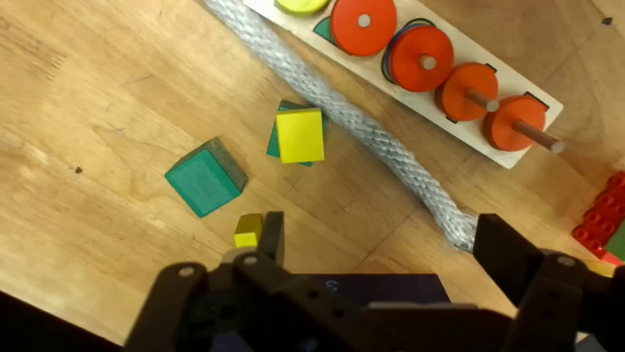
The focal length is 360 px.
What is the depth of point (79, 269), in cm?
30.4
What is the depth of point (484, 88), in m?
0.219
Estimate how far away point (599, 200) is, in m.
0.268
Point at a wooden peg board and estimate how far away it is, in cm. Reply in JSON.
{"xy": [515, 84], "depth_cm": 23.0}
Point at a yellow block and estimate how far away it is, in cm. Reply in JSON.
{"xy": [298, 122], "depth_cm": 20.7}
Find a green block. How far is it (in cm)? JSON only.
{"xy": [207, 177], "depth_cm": 21.5}
